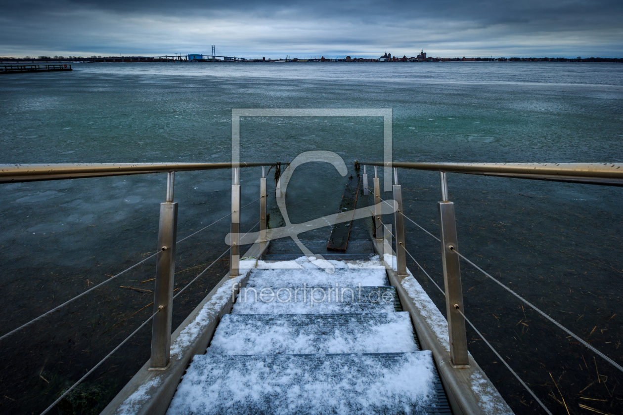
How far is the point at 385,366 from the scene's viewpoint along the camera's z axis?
1587 mm

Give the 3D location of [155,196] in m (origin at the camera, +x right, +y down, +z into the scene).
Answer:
(-2.74, -0.19, 5.86)

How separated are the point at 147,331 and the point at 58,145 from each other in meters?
9.13

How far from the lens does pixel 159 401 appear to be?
1.38m

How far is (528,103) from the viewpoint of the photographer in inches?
734

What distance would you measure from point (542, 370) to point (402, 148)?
7.87 metres

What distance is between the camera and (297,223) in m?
5.38

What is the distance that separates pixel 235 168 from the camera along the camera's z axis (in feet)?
9.58

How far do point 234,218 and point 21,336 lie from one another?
1934mm

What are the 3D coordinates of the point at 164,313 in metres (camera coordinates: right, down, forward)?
(-0.70, 0.50, 1.60)

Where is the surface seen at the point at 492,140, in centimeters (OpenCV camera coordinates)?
(570, -211, 1055)

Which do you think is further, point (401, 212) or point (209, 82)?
point (209, 82)

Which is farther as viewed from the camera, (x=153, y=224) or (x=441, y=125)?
(x=441, y=125)

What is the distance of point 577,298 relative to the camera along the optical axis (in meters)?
3.20

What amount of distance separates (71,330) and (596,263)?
533 cm

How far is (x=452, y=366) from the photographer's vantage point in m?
1.53

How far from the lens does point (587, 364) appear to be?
2.47 meters

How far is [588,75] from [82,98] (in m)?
64.2

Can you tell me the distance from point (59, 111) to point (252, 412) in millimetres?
18804

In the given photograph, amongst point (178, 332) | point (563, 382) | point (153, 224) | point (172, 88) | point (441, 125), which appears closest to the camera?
point (178, 332)

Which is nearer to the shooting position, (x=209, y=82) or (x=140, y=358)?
(x=140, y=358)

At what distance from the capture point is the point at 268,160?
834 cm

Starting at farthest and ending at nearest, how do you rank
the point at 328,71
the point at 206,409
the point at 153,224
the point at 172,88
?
the point at 328,71 → the point at 172,88 → the point at 153,224 → the point at 206,409
